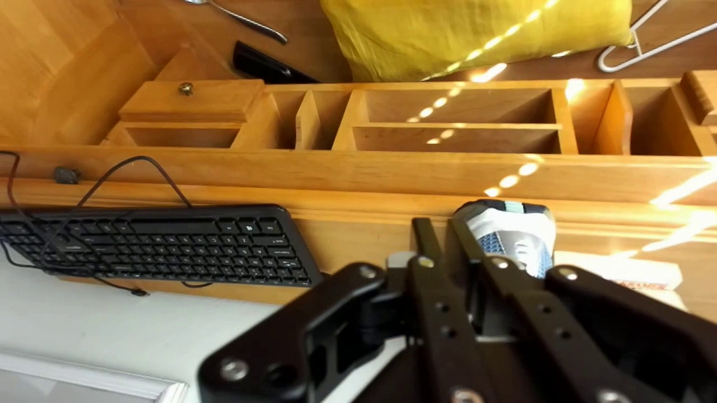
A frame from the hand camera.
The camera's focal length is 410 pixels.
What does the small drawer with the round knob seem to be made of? Wood
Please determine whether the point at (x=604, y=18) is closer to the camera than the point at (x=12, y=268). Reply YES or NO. YES
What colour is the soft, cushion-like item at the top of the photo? Yellow
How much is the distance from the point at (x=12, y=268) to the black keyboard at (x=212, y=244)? 22.7 in
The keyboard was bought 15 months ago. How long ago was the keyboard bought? 15 months ago
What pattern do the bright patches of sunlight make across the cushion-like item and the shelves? Lines of spots
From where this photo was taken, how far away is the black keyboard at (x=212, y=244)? 17.7 in
